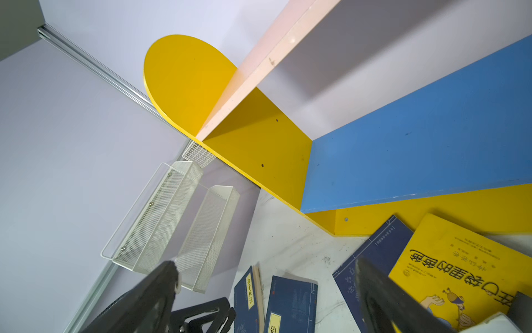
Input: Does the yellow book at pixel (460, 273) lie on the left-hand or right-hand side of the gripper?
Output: right
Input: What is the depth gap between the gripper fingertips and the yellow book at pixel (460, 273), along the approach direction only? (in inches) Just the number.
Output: 4.3
